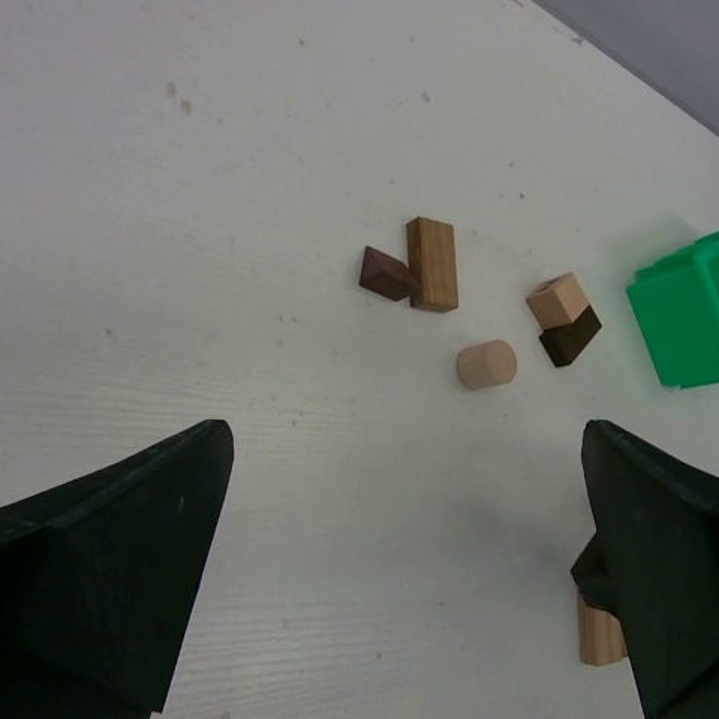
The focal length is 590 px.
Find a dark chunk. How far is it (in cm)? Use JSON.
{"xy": [574, 339], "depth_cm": 45.1}
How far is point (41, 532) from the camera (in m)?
0.081
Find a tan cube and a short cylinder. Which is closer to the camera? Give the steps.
Tan cube: at (557, 298), depth ≈ 43.0 cm
Short cylinder: at (484, 363), depth ≈ 37.8 cm
Comparison: 37.8 < 43.0
Closer to the camera: short cylinder
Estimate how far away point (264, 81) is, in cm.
34.5
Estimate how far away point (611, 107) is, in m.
0.587
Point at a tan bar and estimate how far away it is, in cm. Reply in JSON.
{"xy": [430, 261], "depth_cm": 37.9}
